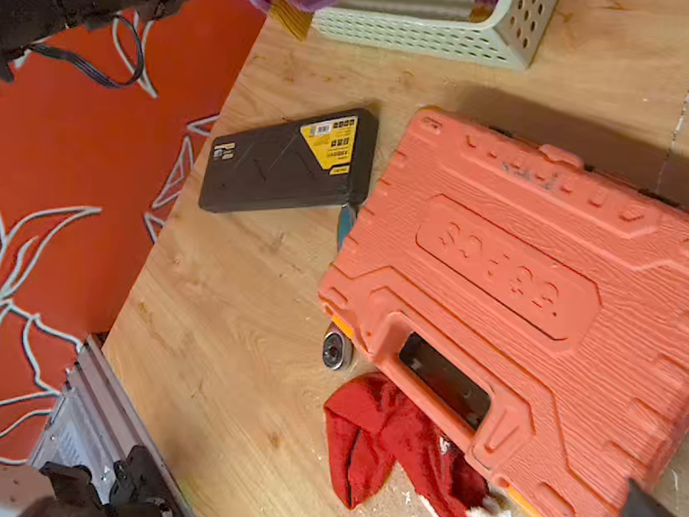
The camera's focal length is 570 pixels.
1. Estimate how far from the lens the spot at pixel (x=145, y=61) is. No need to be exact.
That's 72 cm.
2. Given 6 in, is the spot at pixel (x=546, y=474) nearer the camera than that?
No
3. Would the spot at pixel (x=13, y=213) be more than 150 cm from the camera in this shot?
No
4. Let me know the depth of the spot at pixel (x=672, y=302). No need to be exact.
It's 32 cm away.
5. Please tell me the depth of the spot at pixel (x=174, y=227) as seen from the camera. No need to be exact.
Estimated at 76 cm.
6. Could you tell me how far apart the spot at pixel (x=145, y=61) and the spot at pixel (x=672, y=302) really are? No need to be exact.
It comes to 66 cm.
